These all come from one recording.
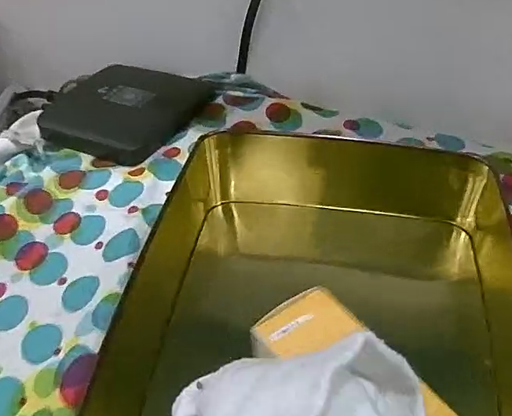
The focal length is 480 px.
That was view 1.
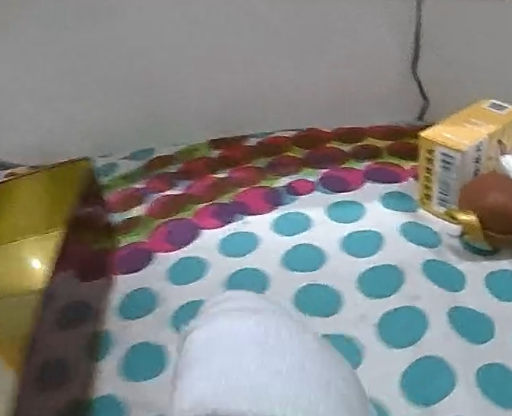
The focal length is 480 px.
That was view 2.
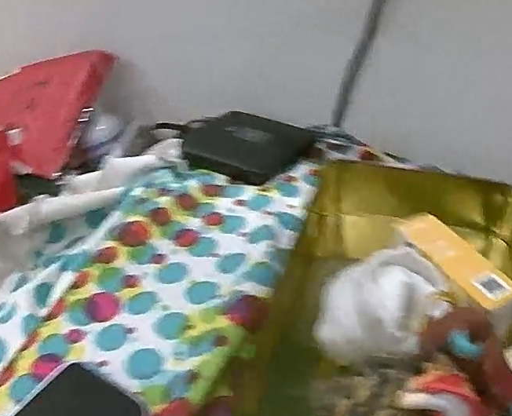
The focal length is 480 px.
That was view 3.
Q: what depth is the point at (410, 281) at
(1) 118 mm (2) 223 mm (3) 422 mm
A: 2
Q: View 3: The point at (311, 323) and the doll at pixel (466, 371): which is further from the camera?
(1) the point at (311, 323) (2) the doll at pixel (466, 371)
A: 1
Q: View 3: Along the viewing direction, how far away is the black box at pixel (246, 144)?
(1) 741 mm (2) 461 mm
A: 2
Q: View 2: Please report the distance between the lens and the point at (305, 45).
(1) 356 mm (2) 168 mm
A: 1
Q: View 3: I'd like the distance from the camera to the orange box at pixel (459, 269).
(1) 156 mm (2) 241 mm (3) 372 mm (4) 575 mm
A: 2
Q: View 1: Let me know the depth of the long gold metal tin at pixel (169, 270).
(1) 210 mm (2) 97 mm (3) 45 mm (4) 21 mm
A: 1
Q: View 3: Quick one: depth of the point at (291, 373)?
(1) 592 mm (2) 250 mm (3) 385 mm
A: 2
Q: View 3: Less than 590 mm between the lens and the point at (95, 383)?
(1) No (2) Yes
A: 2
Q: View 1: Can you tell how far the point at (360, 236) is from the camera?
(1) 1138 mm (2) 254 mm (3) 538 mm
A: 2
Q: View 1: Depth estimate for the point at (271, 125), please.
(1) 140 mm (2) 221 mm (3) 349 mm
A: 3
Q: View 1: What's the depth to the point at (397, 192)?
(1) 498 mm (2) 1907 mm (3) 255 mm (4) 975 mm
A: 3
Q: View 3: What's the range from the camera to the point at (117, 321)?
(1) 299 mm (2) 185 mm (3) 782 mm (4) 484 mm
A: 1
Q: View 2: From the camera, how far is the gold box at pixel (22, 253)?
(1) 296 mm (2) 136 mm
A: 1
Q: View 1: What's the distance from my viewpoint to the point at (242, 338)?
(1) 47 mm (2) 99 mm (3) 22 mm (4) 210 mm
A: 4
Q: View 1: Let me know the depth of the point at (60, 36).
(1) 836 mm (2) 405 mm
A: 2
